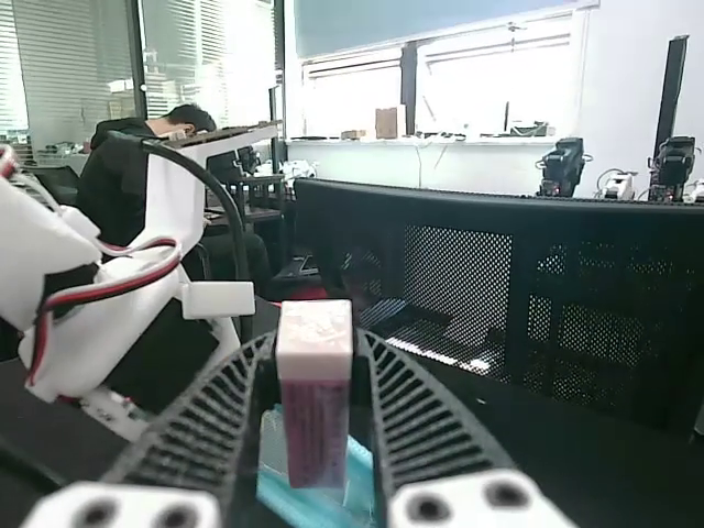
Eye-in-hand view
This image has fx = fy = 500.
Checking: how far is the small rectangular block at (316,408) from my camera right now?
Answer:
4.7 in
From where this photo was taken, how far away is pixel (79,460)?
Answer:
15.5 in
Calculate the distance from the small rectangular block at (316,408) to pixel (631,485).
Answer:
13.3 in
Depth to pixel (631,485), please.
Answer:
13.9 in
